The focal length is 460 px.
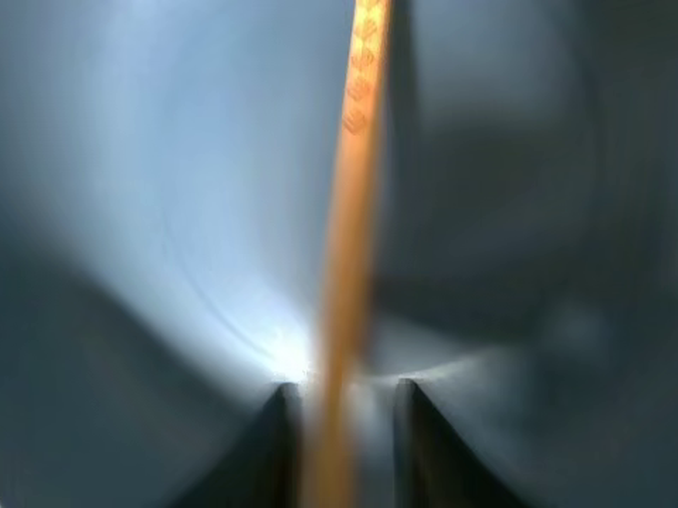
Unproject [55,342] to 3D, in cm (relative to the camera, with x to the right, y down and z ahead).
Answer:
(-7.4, 2.3, 11.8)

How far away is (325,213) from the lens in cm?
12.1

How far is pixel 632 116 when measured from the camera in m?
0.099

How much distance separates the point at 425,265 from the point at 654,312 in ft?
0.161

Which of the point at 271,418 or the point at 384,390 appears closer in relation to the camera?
the point at 271,418

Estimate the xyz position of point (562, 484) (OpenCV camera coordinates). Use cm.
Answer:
(4.5, 4.7, 9.2)

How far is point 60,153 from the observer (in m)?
0.125

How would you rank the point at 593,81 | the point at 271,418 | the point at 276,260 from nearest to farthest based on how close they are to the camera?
the point at 271,418
the point at 593,81
the point at 276,260

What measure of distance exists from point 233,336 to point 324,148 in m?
0.058

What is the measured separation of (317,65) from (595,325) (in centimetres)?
9.2

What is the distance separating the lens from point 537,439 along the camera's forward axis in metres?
0.101

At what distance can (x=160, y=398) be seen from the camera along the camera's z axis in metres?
0.124

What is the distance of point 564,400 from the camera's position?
0.334ft

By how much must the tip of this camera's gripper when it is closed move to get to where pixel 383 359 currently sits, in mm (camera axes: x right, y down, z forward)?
(12, -8, 22)

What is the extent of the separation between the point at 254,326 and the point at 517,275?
0.231 feet

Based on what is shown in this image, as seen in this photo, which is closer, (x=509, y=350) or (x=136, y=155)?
(x=509, y=350)

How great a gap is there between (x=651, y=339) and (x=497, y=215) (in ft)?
0.134

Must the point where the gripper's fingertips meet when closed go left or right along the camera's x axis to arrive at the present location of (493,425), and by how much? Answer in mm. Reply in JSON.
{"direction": "right", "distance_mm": 37}

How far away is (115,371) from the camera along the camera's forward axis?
0.123 metres

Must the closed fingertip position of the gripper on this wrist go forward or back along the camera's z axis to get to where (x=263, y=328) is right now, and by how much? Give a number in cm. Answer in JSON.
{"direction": "forward", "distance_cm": 3.3}

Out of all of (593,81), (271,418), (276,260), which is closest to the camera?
(271,418)

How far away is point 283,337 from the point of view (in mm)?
127

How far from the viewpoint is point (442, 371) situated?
114mm

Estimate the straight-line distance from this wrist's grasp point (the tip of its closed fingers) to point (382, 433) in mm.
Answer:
24

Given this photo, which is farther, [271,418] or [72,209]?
[72,209]

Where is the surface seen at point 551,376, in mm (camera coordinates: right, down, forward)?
(49, 28, 105)
